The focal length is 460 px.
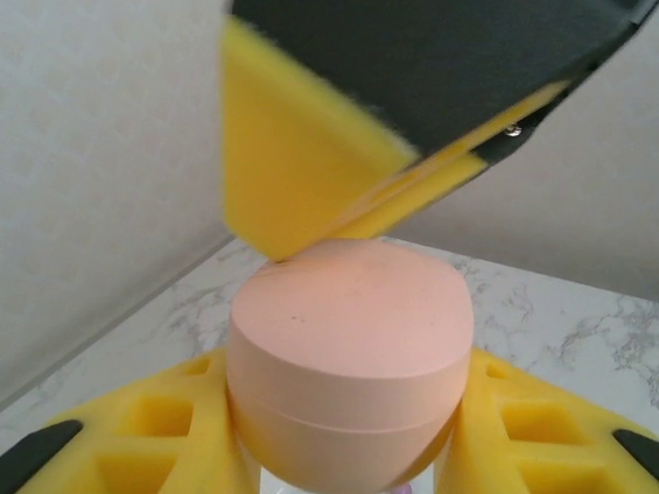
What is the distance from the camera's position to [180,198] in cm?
67.8

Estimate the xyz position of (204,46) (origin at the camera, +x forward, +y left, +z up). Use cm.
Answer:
(64.5, 17.8, 28.8)

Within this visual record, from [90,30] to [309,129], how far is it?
1.812ft

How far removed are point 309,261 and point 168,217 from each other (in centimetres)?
63.2

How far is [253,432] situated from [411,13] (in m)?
0.064

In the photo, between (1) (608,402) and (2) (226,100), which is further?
(1) (608,402)

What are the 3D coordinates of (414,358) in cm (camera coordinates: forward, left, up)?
(6.3, -1.2, -1.5)

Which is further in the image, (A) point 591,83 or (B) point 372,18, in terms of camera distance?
(A) point 591,83

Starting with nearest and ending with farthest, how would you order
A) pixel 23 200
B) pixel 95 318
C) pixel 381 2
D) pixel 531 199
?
1. pixel 381 2
2. pixel 23 200
3. pixel 95 318
4. pixel 531 199

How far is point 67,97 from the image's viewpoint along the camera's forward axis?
0.496 metres

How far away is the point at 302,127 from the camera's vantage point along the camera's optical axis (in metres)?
0.065

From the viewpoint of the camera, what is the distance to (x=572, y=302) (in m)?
0.577

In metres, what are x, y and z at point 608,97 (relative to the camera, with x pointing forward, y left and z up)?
(0.543, -0.344, 0.185)

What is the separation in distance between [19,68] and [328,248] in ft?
1.653

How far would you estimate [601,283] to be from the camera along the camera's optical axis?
2.180ft

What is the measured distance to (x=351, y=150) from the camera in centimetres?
6.3

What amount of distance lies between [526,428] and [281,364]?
0.039 meters

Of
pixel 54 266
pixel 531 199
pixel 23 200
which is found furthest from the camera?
pixel 531 199

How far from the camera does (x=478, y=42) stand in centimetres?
5.9

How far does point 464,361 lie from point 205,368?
0.145 feet

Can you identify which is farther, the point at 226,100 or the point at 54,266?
the point at 54,266

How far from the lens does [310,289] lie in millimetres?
76

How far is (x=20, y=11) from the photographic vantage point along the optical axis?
43.7 centimetres
